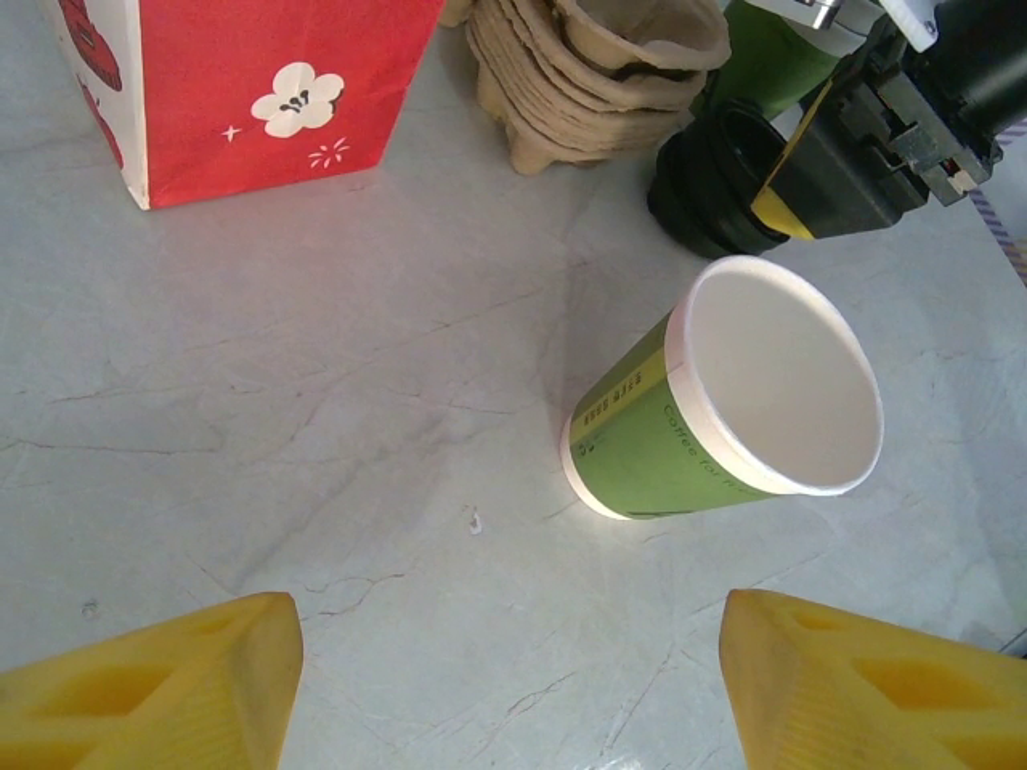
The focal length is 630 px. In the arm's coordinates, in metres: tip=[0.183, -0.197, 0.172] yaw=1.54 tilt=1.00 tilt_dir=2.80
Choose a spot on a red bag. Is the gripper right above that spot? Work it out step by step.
Red bag: at (241, 81)
Where the gripper would land: (313, 673)
Error right in the image ≈ -0.063 m
Error up in the image ≈ 0.184 m
Image right, in the arm's axes = (cos(yaw), sin(yaw)) = (cos(1.54), sin(1.54)) = (0.031, 1.000)
Image up, in the arm's axes = (-sin(yaw), cos(yaw)) = (-1.000, 0.031)
Move = error right · image right + error up · image up = -0.063 · (0.031, 1.000) + 0.184 · (-1.000, 0.031) = (-0.186, -0.057) m
Goal = tip + move = (0.183, -0.197) + (-0.186, -0.057) = (-0.003, -0.254) m
Length of the move = √((-0.186)² + (-0.057)²) = 0.195 m
Lined up (within 0.02 m)? 0.195 ≥ 0.02, so no
